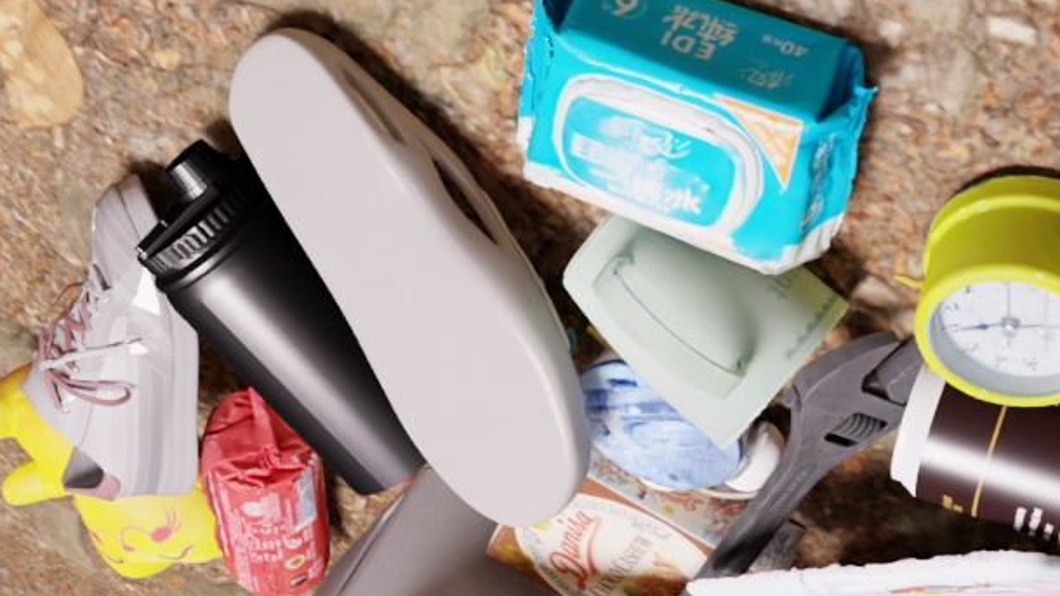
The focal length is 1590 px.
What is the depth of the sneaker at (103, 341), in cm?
93.5
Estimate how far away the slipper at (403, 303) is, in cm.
77.8
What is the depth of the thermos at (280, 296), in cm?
85.2
